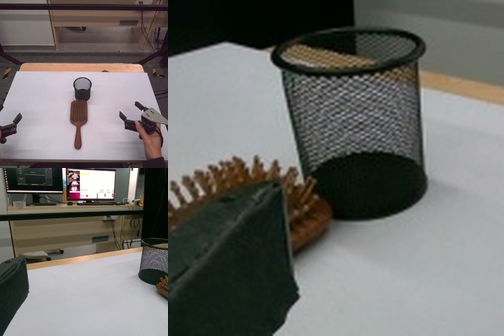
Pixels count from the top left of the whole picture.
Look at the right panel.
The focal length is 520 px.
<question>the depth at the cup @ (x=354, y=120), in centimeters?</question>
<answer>Around 29.8 centimeters</answer>
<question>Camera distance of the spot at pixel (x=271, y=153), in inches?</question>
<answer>Around 16.9 inches</answer>
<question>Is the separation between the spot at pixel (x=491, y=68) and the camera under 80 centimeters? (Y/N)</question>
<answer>N</answer>
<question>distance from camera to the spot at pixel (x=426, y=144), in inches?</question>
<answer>Around 16.2 inches</answer>
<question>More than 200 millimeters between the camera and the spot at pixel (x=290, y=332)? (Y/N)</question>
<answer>Y</answer>
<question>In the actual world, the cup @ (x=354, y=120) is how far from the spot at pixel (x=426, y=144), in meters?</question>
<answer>Around 0.130 meters</answer>
